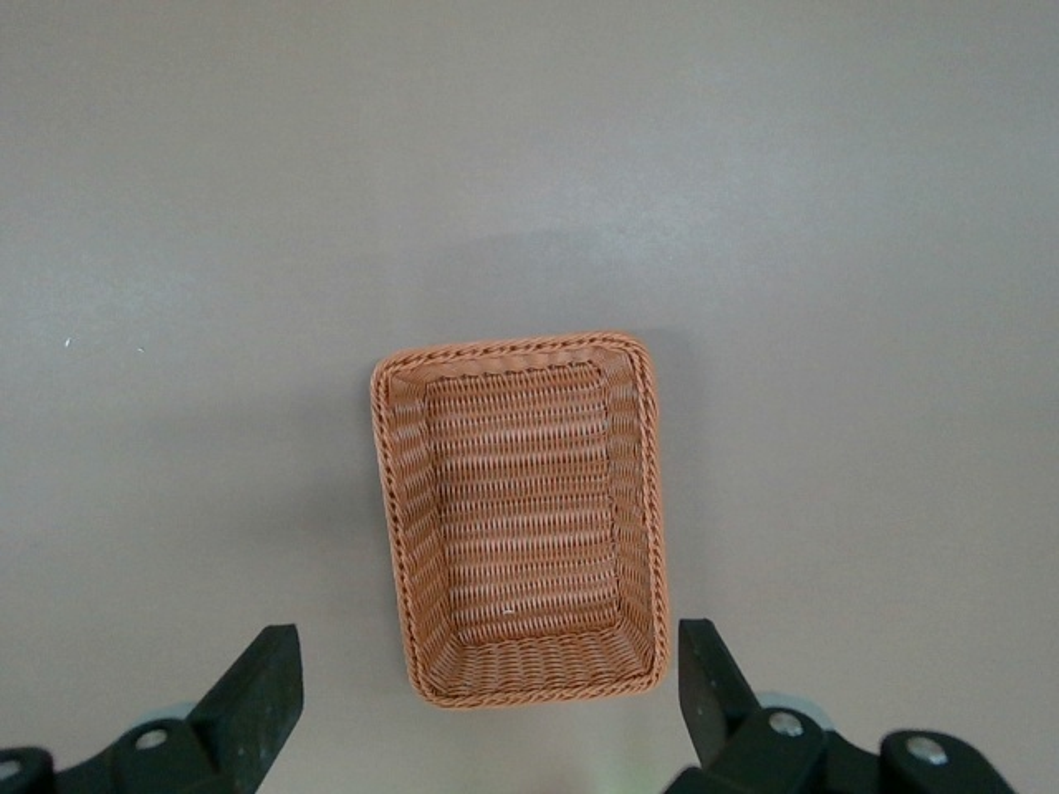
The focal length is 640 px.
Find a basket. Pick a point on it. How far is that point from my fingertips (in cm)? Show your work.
Where the fingertips would meet: pixel (491, 632), depth ≈ 16.4 cm
Basket: pixel (517, 445), depth ≈ 60.7 cm
Forward = object depth - fingertip depth = 60.7 - 16.4 = 44.3 cm
Right of the fingertips ≈ -0.5 cm
Down from the fingertips ≈ -1.6 cm
Total distance = sqrt(forward^2 + right^2 + down^2) = sqrt(44.3^2 + (-0.5)^2 + (-1.6)^2) = 44.3 cm
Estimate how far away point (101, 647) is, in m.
0.646
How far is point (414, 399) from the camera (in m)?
0.591
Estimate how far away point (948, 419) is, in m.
0.600
